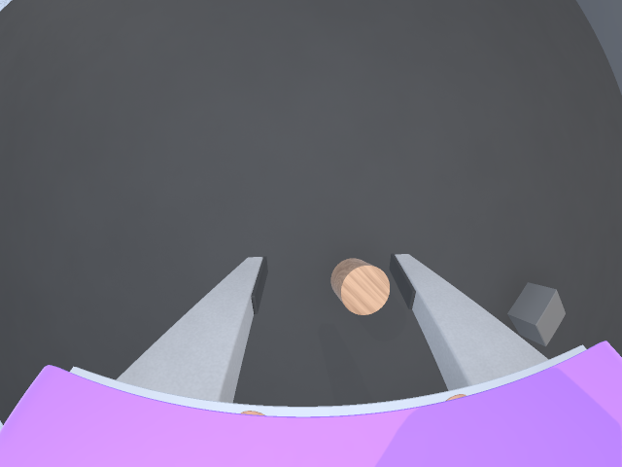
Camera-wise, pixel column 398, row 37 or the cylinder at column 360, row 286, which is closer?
The cylinder at column 360, row 286
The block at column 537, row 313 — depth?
145 millimetres
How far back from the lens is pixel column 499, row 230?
169 millimetres
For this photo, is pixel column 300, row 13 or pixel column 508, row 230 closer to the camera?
Pixel column 300, row 13
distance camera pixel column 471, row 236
166 millimetres
